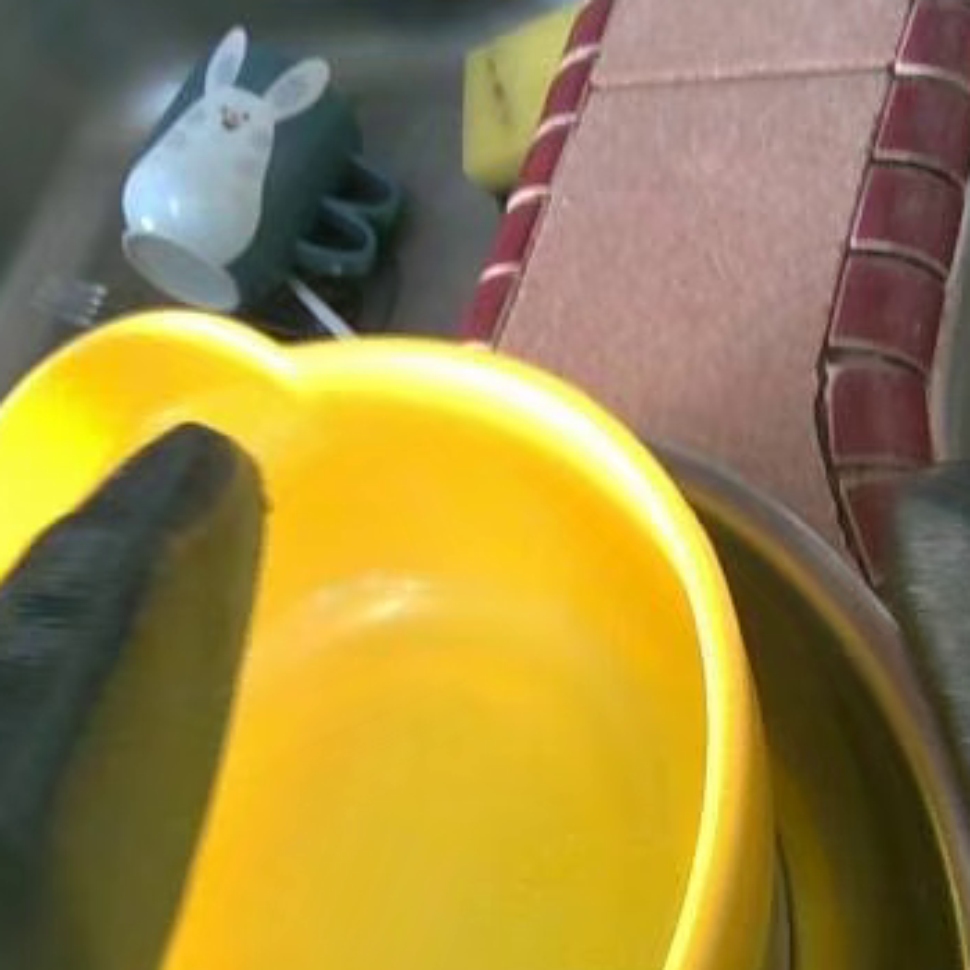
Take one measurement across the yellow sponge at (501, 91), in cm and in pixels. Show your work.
True size: about 7.1 cm
Opposite edges: (471, 176), (526, 22)
Size in the image = sqrt((526 - 471)^2 + (176 - 22)^2) = 164 px
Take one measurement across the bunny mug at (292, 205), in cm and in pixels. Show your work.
True size: about 10.1 cm
Opposite edges: (160, 127), (374, 254)
Size in the image = sqrt((374 - 160)^2 + (254 - 127)^2) = 249 px
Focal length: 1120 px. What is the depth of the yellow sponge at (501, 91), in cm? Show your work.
Distance from the camera = focal length * true size / size in the image = 1120 * 7.1 / 164 = 48.5 cm
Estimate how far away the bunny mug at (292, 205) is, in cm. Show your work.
Distance from the camera = focal length * true size / size in the image = 1120 * 10.1 / 249 = 45.4 cm
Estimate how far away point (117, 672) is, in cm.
6.9
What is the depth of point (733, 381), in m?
0.19
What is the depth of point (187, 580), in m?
0.08
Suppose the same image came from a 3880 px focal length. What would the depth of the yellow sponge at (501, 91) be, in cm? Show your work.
Distance from the camera = focal length * true size / size in the image = 3880 * 7.1 / 164 = 168.0 cm
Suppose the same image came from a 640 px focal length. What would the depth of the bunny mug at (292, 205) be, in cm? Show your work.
Distance from the camera = focal length * true size / size in the image = 640 * 10.1 / 249 = 26.0 cm
